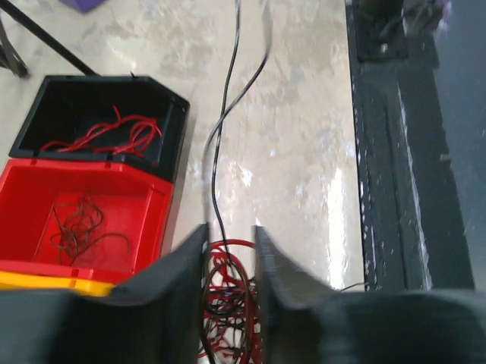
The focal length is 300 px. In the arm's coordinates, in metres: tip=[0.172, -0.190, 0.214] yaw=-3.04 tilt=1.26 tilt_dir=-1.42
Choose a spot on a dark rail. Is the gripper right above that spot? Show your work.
Dark rail: at (411, 152)
Going straight down, the gripper lands at: (260, 278)
Offset right in the picture ~ 0.193 m
Offset up in the picture ~ 0.150 m
Picture right, in the arm's axes = (cos(yaw), sin(yaw)) = (cos(-3.04), sin(-3.04)) = (-0.995, -0.101)
Picture up, in the arm's axes = (-sin(yaw), cos(yaw)) = (0.101, -0.995)
Move = offset right * picture right + offset up * picture up = 0.193 * (-0.995, -0.101) + 0.150 * (0.101, -0.995) = (-0.177, -0.169) m
Target = tip + move = (0.172, -0.190) + (-0.177, -0.169) = (-0.005, -0.359) m
Distance to move = sqrt((-0.177)**2 + (-0.169)**2) = 0.245 m
Lined up (within 0.02 m)? 0.245 >= 0.02, so no
